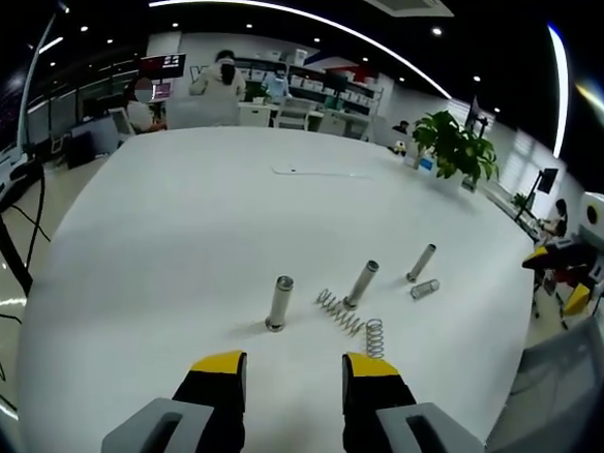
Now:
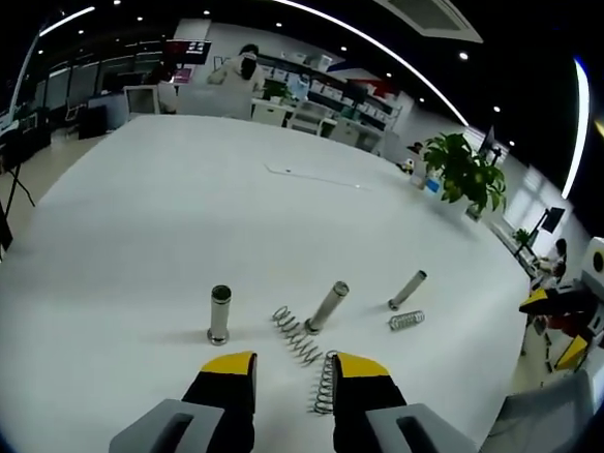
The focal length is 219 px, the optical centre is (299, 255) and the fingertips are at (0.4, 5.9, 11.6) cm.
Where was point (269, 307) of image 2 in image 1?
[311, 292]
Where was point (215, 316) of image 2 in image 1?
[276, 305]
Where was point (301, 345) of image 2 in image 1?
[346, 319]
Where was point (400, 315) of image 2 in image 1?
[419, 285]
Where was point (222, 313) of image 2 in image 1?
[284, 300]
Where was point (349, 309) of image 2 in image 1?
[376, 285]
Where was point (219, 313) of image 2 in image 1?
[281, 301]
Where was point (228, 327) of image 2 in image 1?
[286, 313]
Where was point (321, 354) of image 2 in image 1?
[361, 325]
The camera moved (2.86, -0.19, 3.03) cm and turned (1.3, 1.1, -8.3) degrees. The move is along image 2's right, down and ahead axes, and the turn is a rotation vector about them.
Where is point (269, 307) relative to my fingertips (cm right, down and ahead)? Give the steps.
Match in image 1: (311, 292)
Lens distortion: small
Corrected for the turn = (311, 292) rotated by (-1.3, -1.1, 8.3) degrees = (301, 298)
Disparity in x = 301 - 269 = 32 px
Pixels from centre = 301 - 299 = 2 px
Depth = (focal length * move right - pixels from centre * move ahead) / disparity = (219 * 2.86 - 2 * 3.03) / 32 = (626.34 - 6.06) / 32 = 620.28 / 32 = 19.4 cm
Right of the camera ≈ -2.7 cm
Down from the camera ≈ 4.8 cm
Offset = (right, down, depth) - fingertips = (-2.7, 4.8, 19.4) - (0.4, 5.9, 11.6) = (-3.1, -1.1, 7.8) cm
Between the fingers? no
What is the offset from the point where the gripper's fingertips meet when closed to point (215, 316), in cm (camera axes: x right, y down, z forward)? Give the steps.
Match in image 1: (276, 305)
Lens distortion: too large to triangulate
Estimated depth ≈ 12.4 cm
Right of the camera ≈ -5.1 cm
Down from the camera ≈ 3.8 cm
Offset = (right, down, depth) - fingertips = (-5.1, 3.8, 12.4) - (0.4, 5.9, 11.6) = (-5.5, -2.1, 0.8) cm
Between the fingers? no
